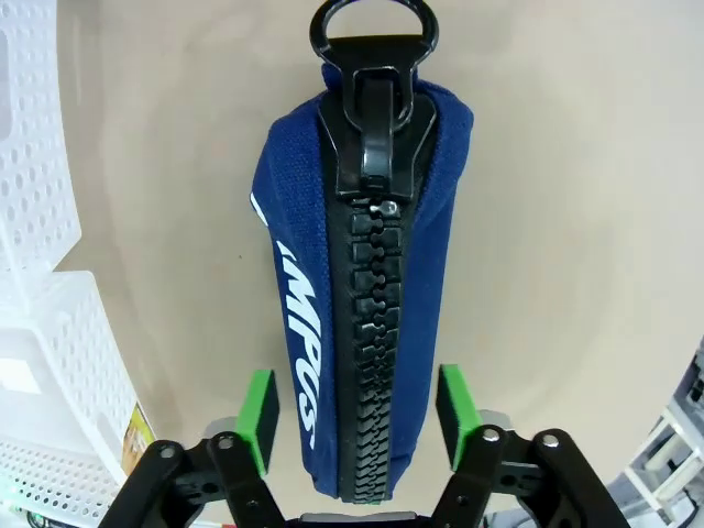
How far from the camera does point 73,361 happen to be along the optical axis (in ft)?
0.552

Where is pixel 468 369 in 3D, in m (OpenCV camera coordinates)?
(0.077, 0.065, 0.254)

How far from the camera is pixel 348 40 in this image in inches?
4.16

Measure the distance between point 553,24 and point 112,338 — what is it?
1.038ft

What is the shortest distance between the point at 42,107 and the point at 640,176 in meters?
0.339

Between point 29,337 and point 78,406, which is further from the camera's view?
point 29,337

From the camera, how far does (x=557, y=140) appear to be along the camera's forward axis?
188 mm

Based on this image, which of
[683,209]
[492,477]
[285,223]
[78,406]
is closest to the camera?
[492,477]

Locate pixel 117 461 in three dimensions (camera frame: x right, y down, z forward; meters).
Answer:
(-0.138, 0.111, 0.185)

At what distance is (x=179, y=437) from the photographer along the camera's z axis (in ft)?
0.896

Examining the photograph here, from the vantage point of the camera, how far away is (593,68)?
0.554ft

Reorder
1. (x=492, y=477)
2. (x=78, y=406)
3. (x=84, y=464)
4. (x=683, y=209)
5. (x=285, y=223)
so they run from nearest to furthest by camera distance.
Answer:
(x=492, y=477) < (x=285, y=223) < (x=78, y=406) < (x=683, y=209) < (x=84, y=464)

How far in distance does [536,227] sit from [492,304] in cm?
5.4

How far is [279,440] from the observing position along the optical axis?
27.6 cm

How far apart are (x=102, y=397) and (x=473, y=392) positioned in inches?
9.59

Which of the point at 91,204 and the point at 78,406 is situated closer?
the point at 78,406

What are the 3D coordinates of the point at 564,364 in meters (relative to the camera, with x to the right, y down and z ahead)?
(0.156, 0.069, 0.261)

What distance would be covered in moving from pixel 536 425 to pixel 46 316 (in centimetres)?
34.6

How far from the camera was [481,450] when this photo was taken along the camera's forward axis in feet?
0.308

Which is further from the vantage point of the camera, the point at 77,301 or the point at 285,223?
the point at 77,301

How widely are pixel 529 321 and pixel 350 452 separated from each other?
0.509 feet

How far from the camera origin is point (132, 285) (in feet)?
0.697

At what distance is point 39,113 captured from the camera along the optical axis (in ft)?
0.456
